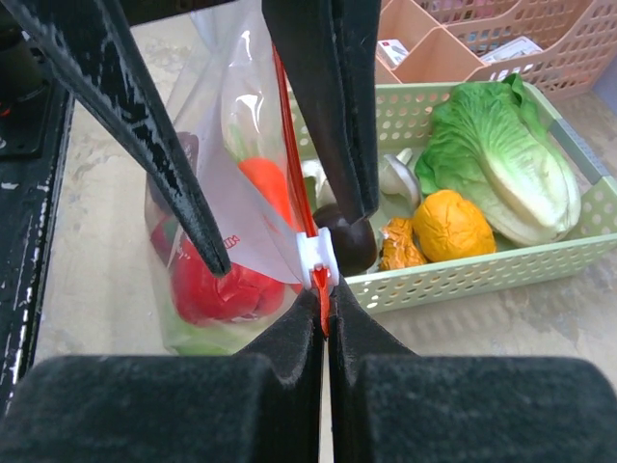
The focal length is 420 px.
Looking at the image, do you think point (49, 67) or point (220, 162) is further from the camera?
point (49, 67)

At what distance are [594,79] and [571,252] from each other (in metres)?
0.40

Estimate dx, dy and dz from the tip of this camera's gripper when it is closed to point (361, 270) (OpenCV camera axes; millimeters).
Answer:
(37, 14, 190)

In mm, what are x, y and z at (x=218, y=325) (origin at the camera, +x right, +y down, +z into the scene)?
(-42, 45, 199)

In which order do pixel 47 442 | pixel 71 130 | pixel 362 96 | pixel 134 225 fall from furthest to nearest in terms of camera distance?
pixel 71 130 > pixel 134 225 > pixel 362 96 > pixel 47 442

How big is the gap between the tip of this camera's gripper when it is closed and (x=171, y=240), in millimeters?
82

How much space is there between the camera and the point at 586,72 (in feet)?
1.81

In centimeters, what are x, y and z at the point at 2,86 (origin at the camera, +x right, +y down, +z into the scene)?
(-30.6, -14.5, 42.9)

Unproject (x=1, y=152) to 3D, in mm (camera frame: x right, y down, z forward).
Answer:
(-291, -75, 407)

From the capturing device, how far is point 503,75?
472mm

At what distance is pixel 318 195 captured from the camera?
0.38m

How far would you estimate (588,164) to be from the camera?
0.37 metres

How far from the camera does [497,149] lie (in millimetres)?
369

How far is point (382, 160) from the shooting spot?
461mm

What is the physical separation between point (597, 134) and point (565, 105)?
63mm

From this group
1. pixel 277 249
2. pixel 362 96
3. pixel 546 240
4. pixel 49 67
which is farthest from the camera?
pixel 49 67

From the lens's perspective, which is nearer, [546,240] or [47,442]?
[47,442]

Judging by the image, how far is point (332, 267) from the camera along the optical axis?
0.11 m

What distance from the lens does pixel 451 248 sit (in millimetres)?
343

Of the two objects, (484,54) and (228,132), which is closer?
(228,132)

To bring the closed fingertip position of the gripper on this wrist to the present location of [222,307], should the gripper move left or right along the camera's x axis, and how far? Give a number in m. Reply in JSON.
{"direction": "left", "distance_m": 0.045}

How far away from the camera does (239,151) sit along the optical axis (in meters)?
0.15

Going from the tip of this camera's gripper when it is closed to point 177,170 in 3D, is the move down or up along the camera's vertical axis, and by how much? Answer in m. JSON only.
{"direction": "up", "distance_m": 0.031}

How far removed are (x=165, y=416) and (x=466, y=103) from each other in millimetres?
432

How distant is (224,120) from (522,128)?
31.6cm

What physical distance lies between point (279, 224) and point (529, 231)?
299 millimetres

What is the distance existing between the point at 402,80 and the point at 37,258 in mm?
432
